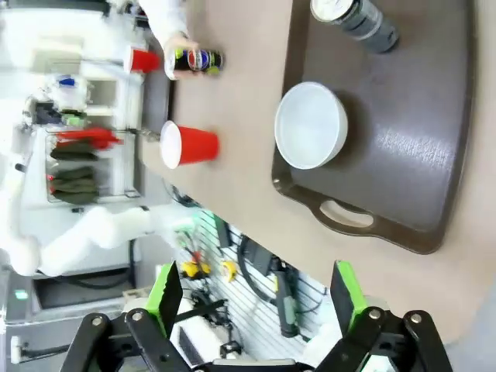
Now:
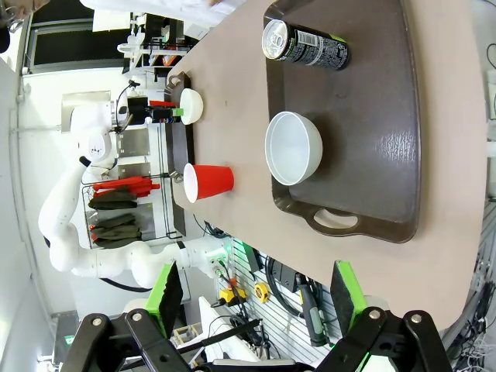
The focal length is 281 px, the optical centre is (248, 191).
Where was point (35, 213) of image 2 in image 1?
out of view
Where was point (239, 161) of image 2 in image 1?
[229, 129]
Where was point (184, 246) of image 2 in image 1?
[147, 210]
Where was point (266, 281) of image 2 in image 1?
[236, 260]
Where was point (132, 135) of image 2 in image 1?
[100, 84]
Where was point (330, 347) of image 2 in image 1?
[302, 340]
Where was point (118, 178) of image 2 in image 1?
[83, 129]
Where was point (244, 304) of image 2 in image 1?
[207, 279]
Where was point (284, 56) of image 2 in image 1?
[342, 20]
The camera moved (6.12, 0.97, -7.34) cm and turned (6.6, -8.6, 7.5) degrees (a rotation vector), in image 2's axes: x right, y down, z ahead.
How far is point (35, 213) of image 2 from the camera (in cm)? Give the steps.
Same point in image 1: out of view, so can't triangulate
Depth ≈ 353.8 cm
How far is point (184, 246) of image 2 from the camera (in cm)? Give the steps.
Same point in image 1: (147, 210)
Lens distortion: small
Corrected for the turn = (147, 210) rotated by (-6.6, 8.6, -7.5) degrees = (196, 252)
Disparity in x = 196 - 184 = 12 px
Pixels from centre = 196 - 248 = -52 px
Depth = (focal length * move right - pixels from centre * move ahead) / disparity = (281 * 6.12 - (-52) * (-7.34)) / 12 = (1719.72 - 381.68) / 12 = 1338.04 / 12 = 111.5 cm
